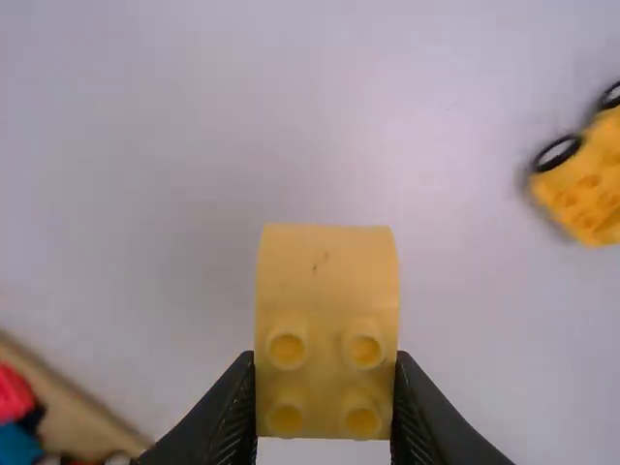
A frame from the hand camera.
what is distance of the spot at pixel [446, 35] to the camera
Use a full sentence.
The distance from the camera to the spot at pixel [446, 35] is 21 centimetres.
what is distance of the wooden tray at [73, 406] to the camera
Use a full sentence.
The distance from the camera to the wooden tray at [73, 406] is 26 centimetres.
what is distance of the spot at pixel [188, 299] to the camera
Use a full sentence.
The distance from the camera to the spot at pixel [188, 299] is 24 centimetres.
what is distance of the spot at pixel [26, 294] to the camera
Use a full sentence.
The distance from the camera to the spot at pixel [26, 294] is 24 centimetres.
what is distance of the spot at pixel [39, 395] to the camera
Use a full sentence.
The distance from the camera to the spot at pixel [39, 395] is 25 centimetres.
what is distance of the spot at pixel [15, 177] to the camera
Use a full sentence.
The distance from the camera to the spot at pixel [15, 177] is 23 centimetres.
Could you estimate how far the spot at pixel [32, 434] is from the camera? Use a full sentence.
The camera is separated from the spot at pixel [32, 434] by 26 centimetres.
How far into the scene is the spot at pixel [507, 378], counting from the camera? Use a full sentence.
The distance from the camera to the spot at pixel [507, 378] is 25 centimetres.
